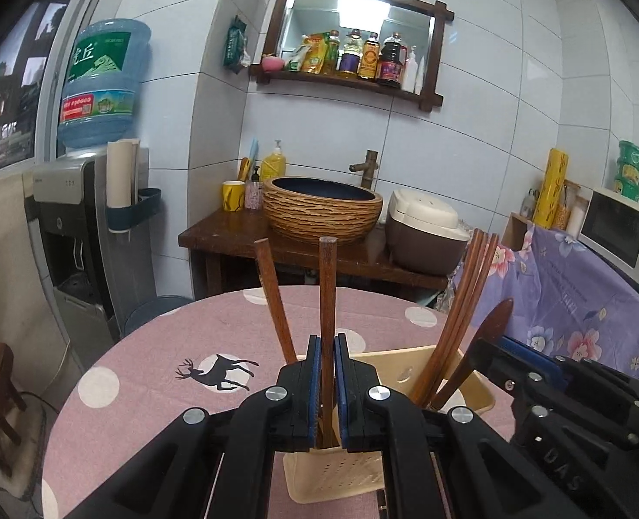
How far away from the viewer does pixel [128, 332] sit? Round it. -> 66 centimeters
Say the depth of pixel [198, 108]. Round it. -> 65 centimeters
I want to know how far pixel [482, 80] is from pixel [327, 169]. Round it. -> 84 centimeters
